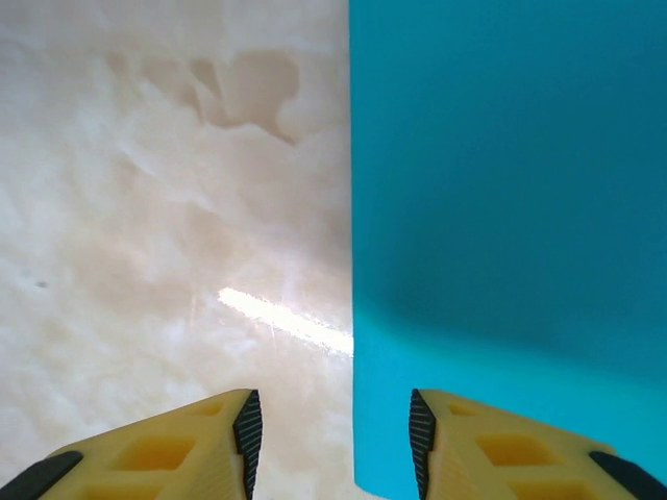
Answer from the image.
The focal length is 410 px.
The camera's distance to pixel [371, 422] is greater than its distance to the paper plane seen at [500, 208] by 2.5 centimeters.
The camera's distance to pixel [114, 425] is greater than its distance to pixel [511, 310] by 6.1 centimeters.
The camera's distance to pixel [117, 286] is greater than its distance to pixel [522, 31] by 5.9 centimeters.
